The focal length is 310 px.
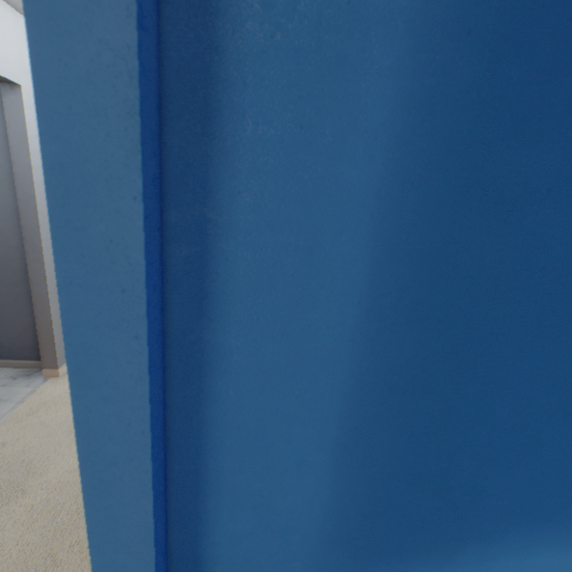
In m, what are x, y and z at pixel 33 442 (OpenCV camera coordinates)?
(-1.57, 0.97, 1.88)

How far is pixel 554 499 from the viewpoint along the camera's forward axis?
81 cm

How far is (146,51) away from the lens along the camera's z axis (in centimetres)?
39

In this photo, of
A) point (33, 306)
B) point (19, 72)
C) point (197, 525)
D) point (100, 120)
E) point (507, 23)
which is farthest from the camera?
point (33, 306)

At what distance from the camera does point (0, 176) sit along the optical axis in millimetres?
2181

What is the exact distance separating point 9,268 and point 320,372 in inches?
111

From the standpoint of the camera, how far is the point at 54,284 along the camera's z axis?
2383 millimetres

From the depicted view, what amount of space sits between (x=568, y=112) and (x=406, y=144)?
282mm

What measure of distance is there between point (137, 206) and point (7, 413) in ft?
8.49

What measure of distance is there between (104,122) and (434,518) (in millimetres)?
1078

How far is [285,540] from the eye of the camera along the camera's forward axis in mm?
748

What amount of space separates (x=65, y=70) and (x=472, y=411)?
924 mm

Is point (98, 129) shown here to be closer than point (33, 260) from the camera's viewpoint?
Yes

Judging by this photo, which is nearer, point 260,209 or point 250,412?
point 260,209

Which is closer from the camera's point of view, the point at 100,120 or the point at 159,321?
the point at 100,120

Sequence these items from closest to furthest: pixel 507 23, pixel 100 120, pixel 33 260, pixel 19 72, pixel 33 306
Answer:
pixel 100 120, pixel 507 23, pixel 19 72, pixel 33 260, pixel 33 306

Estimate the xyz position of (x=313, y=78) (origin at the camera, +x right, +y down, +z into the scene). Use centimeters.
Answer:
(4, -31, 48)

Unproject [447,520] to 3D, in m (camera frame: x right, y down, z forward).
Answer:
(0.42, 0.61, 0.79)

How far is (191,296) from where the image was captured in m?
0.55

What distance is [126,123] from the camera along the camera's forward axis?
0.39 meters

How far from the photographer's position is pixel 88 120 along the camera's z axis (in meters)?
0.38

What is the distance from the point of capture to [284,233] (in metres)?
0.54

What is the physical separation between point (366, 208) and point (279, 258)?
6.8 inches
